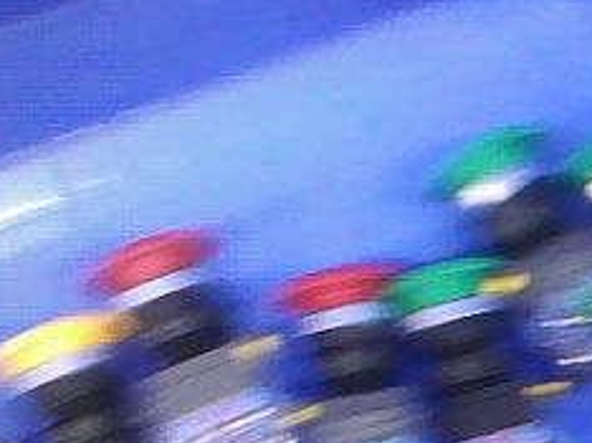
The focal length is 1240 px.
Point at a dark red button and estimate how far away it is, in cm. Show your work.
Location: (168, 254)
Opposite edges: (90, 280), (215, 237)
Size in the image = √((215 - 90)² + (280 - 237)²) = 132 px
Real size ≈ 3.8 cm
Depth = focal length × real size / size in the image = 1240 × 3.8 / 132 = 35.7 cm
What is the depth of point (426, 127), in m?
0.410
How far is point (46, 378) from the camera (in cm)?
34.8
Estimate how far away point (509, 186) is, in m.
0.371
